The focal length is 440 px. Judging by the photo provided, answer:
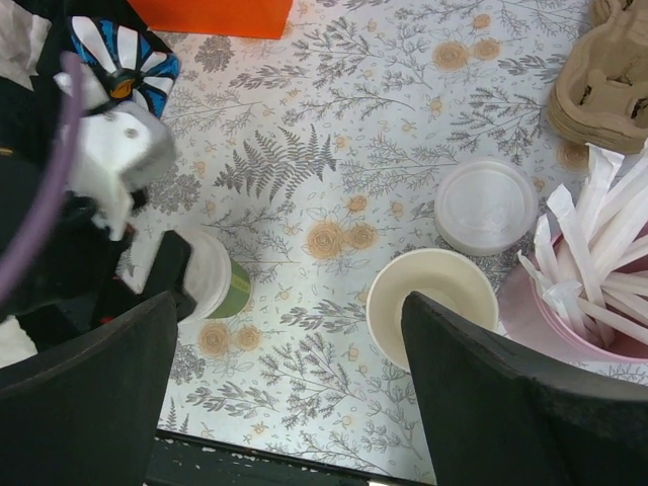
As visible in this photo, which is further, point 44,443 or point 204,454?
point 204,454

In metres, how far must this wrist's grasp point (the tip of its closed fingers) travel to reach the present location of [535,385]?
0.088

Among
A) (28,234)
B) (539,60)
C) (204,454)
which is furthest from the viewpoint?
(539,60)

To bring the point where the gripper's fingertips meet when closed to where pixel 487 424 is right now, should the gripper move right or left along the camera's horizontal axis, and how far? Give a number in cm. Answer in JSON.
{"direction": "right", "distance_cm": 4.4}

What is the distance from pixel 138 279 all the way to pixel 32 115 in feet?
0.853

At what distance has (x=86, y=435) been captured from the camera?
82 millimetres

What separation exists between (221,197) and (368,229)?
188mm

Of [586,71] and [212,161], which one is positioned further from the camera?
[212,161]

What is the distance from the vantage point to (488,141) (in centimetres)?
49.8

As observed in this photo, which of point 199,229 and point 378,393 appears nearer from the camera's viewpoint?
point 378,393

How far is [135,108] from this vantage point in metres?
0.247

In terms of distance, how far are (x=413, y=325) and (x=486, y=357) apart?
0.048 metres

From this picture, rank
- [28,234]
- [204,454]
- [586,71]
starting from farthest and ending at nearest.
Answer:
1. [204,454]
2. [586,71]
3. [28,234]

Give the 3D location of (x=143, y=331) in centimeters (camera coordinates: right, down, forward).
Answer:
(-4.8, 2.4, 11.3)

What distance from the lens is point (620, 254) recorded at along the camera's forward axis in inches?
12.55

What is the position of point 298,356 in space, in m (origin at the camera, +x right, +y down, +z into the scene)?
(-0.029, 0.125, 0.479)

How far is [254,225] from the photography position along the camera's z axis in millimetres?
526

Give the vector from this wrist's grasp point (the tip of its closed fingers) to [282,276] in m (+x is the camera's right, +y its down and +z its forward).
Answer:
(-0.036, 0.019, 0.355)

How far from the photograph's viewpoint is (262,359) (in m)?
0.485

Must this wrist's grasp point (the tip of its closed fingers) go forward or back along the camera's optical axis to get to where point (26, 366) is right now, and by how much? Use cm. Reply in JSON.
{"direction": "back", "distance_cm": 6.7}

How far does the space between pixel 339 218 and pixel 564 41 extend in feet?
1.047

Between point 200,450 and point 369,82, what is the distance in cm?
47.3

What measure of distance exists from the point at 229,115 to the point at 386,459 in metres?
0.446

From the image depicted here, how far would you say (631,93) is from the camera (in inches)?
17.50

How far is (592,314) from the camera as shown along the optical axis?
336mm

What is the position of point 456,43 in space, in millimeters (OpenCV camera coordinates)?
(156, -238, 534)

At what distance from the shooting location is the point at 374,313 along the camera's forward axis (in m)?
0.318
